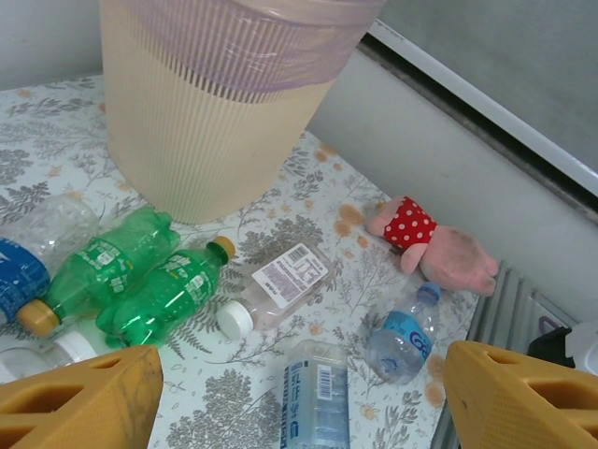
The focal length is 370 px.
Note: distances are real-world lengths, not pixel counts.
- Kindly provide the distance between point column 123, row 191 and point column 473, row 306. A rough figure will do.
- 56 cm
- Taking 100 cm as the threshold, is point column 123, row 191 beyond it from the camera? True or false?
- false
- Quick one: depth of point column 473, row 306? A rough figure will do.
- 60 cm
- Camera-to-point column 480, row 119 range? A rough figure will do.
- 67 cm
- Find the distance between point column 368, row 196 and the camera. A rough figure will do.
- 68 cm
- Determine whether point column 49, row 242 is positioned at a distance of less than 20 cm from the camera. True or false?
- false
